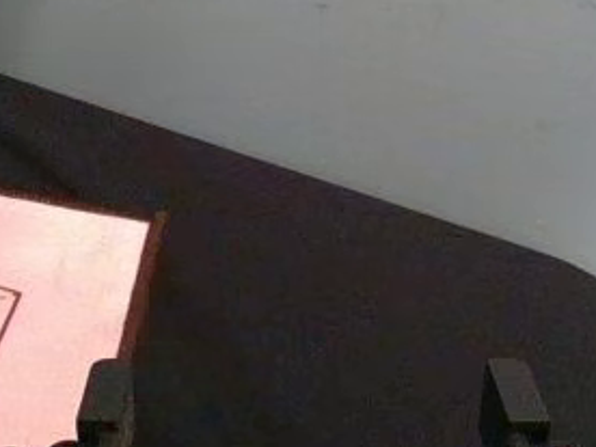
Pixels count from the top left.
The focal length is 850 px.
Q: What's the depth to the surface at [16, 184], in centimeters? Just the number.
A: 34.9
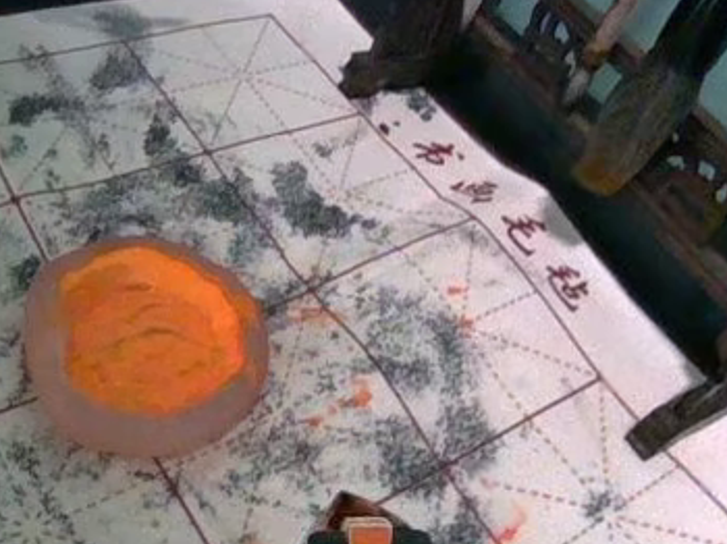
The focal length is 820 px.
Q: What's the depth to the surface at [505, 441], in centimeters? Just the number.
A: 34.1
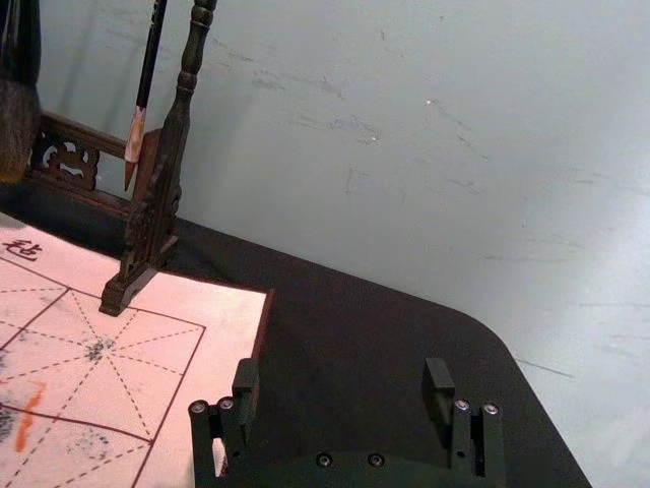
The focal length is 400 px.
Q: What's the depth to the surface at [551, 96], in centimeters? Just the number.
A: 38.7
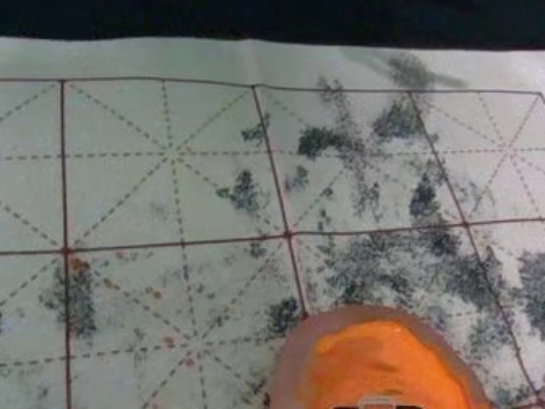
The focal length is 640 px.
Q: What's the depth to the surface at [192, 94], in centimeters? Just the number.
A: 34.9
